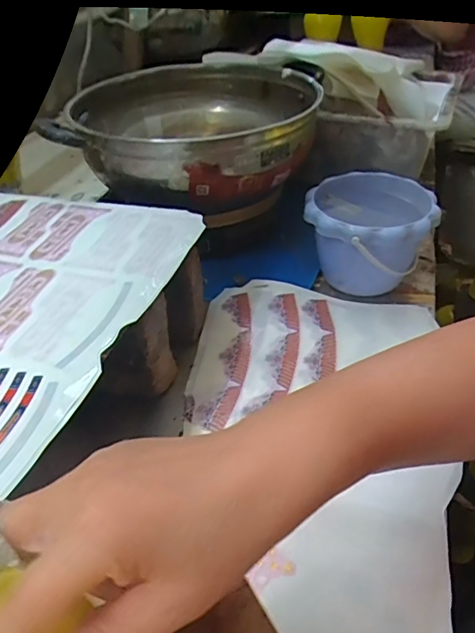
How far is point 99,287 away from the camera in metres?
0.44

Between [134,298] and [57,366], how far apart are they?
91 mm

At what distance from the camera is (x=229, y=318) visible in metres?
0.59

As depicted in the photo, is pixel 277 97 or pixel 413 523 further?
pixel 277 97

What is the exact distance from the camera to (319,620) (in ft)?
1.13

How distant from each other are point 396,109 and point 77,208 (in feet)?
1.79

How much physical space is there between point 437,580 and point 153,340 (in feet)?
1.00

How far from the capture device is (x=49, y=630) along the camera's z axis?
173 mm

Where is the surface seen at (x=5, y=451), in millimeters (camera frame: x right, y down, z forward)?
(-152, 88, 319)

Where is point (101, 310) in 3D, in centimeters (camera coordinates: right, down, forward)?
(-11.6, -0.5, 41.8)

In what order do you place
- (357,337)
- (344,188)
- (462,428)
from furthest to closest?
(344,188) → (357,337) → (462,428)

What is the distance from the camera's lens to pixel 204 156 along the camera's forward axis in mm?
601

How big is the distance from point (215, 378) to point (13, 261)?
0.776 feet

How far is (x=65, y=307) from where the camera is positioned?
0.43m

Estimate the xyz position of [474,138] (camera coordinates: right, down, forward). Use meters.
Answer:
(1.206, -0.906, 2.455)

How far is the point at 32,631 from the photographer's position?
0.17m

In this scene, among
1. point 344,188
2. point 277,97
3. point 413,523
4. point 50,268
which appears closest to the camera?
point 413,523

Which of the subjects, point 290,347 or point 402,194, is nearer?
point 290,347

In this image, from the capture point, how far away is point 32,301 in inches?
17.05

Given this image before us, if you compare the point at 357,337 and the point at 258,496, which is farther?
the point at 357,337

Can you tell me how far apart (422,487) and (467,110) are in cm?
226.5

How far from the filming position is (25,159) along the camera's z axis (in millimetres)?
856

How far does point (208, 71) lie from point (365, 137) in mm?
263
